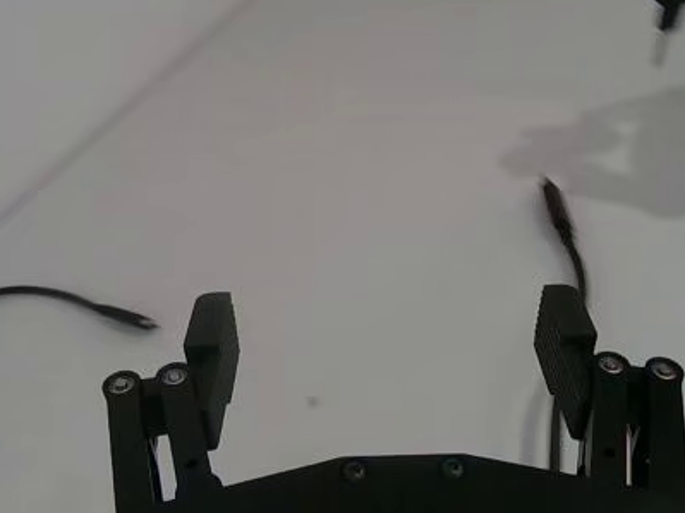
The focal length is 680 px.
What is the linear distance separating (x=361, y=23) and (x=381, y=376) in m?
0.340

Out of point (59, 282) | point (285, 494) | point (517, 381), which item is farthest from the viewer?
point (59, 282)

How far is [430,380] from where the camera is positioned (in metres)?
0.291

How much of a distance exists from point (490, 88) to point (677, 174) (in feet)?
0.459

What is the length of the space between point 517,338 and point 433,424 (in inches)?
2.13

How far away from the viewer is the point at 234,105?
0.503 m

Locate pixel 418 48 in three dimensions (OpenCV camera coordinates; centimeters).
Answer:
(5.5, -15.0, 49.1)

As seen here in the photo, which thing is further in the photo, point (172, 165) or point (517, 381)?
point (172, 165)

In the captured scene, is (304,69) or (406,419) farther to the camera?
(304,69)

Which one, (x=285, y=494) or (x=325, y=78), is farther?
(x=325, y=78)

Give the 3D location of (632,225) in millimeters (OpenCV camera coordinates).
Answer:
(138, -15, 316)

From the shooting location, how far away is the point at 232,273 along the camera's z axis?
37.6 cm

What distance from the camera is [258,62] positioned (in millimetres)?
539

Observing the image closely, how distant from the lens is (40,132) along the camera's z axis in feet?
1.528

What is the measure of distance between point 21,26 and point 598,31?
14.58 inches

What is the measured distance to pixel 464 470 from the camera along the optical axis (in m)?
0.111

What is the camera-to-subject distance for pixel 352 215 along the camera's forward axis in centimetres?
38.3

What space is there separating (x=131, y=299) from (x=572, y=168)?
0.251 metres

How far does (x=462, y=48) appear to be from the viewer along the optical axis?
47.4cm

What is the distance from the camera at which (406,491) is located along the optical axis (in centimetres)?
10.8

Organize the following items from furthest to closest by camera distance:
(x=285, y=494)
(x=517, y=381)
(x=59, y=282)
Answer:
(x=59, y=282), (x=517, y=381), (x=285, y=494)

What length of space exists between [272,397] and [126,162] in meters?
0.250

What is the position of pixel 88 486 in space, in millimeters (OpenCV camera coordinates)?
(-117, 106, 312)
